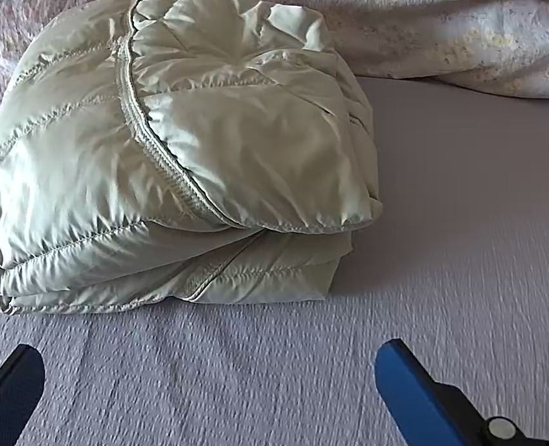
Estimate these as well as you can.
From the camera's point of view, is the spot at column 206, row 279 or the spot at column 67, row 215 farther away?
spot at column 206, row 279
From the camera's point of view, is the spot at column 42, row 170 or the spot at column 443, row 134 farther away?
spot at column 443, row 134
From the camera's point of view, is the spot at column 99, row 281 or the spot at column 368, row 255 farther away?
spot at column 368, row 255
